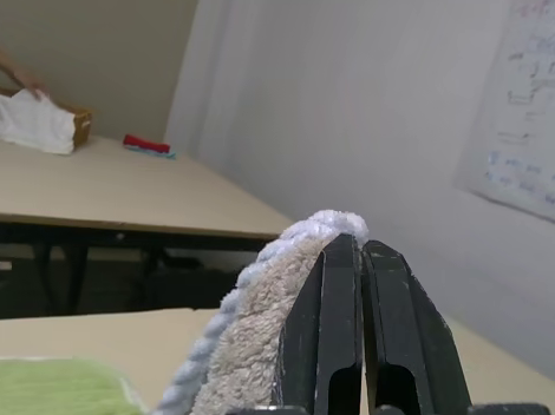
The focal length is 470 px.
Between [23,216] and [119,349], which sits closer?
[119,349]

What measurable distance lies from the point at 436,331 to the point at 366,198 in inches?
58.17

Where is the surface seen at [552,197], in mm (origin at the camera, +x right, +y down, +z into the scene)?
(653, -24, 1054)

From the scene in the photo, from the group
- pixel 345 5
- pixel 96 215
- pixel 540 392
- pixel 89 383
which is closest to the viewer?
pixel 89 383

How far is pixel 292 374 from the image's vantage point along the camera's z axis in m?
0.080

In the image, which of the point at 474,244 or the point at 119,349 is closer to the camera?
the point at 119,349

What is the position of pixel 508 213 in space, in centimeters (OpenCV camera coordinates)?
(58.7, 1.6, 113.7)

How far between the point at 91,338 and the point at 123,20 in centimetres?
174.4

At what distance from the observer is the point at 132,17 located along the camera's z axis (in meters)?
2.040

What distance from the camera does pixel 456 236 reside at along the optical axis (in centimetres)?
125.4

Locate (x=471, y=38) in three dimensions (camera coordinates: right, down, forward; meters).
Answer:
(0.547, -0.478, 1.263)

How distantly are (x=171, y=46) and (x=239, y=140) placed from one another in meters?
0.529

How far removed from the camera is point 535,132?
1.098m

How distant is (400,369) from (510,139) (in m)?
1.232

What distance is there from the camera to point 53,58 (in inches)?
76.92

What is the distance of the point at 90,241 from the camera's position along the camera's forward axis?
42.27 inches

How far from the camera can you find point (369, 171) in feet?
5.031

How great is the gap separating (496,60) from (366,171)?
52.5 cm

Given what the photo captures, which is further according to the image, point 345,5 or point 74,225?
point 345,5

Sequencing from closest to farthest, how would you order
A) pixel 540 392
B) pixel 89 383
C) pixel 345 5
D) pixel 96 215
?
pixel 89 383 < pixel 540 392 < pixel 96 215 < pixel 345 5

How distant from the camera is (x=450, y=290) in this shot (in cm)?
125.8

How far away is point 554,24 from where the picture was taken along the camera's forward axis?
108.3 cm

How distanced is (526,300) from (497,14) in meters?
0.758
